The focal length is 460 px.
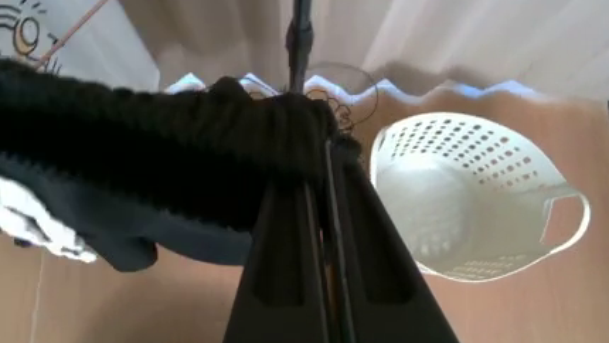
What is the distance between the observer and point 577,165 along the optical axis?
1393mm

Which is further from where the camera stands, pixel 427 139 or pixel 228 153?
pixel 427 139

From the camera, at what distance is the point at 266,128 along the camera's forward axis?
117mm

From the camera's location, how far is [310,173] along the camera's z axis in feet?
0.333

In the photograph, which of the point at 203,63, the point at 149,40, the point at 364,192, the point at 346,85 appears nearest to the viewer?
the point at 364,192

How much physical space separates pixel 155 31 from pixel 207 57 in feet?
0.740

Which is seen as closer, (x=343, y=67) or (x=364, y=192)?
(x=364, y=192)

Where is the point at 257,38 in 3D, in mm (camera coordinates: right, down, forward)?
(-119, -327, 1134)

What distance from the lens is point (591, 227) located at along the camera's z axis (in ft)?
4.398

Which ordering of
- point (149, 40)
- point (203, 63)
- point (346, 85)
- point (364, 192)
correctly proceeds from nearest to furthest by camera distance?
1. point (364, 192)
2. point (149, 40)
3. point (203, 63)
4. point (346, 85)

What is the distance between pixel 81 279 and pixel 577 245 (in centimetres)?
138.3

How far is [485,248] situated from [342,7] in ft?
2.251

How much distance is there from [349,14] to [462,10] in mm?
234

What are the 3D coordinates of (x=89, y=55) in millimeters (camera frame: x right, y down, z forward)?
(-341, -184, 713)

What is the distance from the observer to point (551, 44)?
111.2 cm

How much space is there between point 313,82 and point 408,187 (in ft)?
1.338

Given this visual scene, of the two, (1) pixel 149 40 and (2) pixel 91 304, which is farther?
(2) pixel 91 304

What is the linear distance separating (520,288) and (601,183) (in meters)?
0.406

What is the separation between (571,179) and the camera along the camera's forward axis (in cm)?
137.8

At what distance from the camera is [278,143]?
11.0 centimetres

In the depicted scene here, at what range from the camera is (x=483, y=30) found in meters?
1.053

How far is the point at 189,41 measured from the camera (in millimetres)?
995

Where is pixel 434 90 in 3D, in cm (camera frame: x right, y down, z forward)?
(37.2, -23.8, 136.6)
